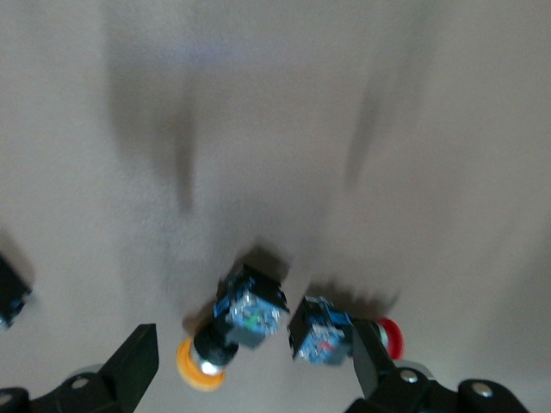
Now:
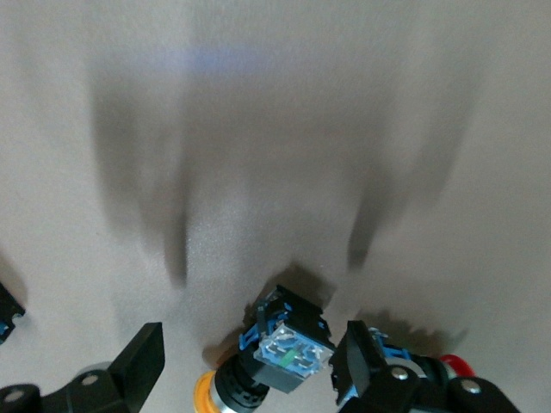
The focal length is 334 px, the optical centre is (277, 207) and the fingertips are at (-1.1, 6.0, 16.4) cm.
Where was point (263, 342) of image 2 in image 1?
[233, 308]
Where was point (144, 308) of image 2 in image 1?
[134, 285]
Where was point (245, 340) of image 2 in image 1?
[218, 309]
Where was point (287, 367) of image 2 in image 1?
[252, 328]
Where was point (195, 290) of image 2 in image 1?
[177, 270]
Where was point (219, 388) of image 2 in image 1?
[198, 347]
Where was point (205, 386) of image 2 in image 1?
[185, 350]
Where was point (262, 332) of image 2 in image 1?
[232, 301]
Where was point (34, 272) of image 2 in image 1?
[41, 253]
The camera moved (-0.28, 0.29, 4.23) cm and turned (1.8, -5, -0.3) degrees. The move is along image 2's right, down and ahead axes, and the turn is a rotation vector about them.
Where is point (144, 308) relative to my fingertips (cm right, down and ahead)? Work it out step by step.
Same point in image 1: (134, 285)
Lens distortion: small
Corrected for the turn = (134, 285) rotated by (-1.8, 5, 0.3) degrees = (166, 293)
Parallax in x = 166 - 144 = 22 px
Pixels from centre = 166 - 277 = -111 px
Depth = (focal length * move right - pixels from centre * move ahead) / parallax = (334 * (-0.28) - (-111) * 4.23) / 22 = (-93.52 - (-469.53)) / 22 = 376.01 / 22 = 17.1 cm
Right of the camera = (x - centre x) * depth / focal length = (144 - 277) * 17.1 / 334 = -6.8 cm
Down from the camera = (y - centre y) * depth / focal length = (308 - 207) * 17.1 / 334 = 5.2 cm
From the fingertips = (right, down, depth) - fingertips = (-6.8, 5.2, 17.1) - (-1.1, 6.0, 16.4) = (-5.7, -0.8, 0.7) cm
Between the fingers? no
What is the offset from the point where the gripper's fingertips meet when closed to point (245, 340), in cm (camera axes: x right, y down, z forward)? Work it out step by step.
Same point in image 1: (218, 309)
Lens distortion: small
Corrected for the turn = (218, 309) rotated by (-1.8, 5, 0.3) degrees = (247, 319)
Parallax in y = 319 - 340 = -21 px
Pixels from centre = 319 - 207 = 112 px
Depth = (focal length * move down - pixels from centre * move ahead) / parallax = (334 * 0.29 - 112 * 4.23) / (-21) = (96.86 - 473.76) / (-21) = -376.9 / (-21) = 17.9 cm
Right of the camera = (x - centre x) * depth / focal length = (245 - 277) * 17.9 / 334 = -1.7 cm
Down from the camera = (y - centre y) * depth / focal length = (340 - 207) * 17.9 / 334 = 7.1 cm
From the fingertips = (right, down, depth) - fingertips = (-1.7, 7.1, 17.9) - (-1.1, 6.0, 16.4) = (-0.6, 1.1, 1.5) cm
Between the fingers? maybe
